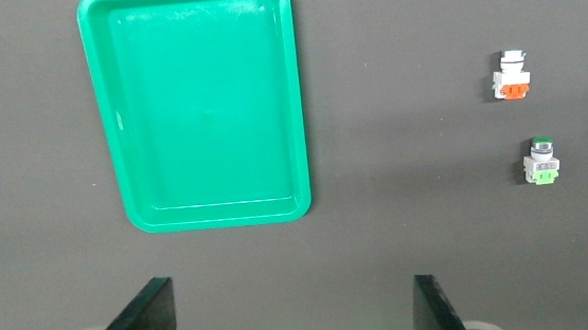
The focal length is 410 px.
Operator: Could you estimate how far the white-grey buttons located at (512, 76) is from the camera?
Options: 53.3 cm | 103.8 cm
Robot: 53.3 cm
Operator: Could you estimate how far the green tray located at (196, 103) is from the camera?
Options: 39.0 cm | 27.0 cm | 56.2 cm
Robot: 56.2 cm
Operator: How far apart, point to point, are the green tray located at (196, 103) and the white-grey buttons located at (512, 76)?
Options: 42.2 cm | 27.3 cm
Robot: 42.2 cm
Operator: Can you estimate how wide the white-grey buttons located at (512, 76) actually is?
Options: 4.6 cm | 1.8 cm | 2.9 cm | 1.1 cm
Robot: 4.6 cm
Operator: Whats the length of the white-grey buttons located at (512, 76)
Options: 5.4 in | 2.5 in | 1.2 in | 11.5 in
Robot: 2.5 in
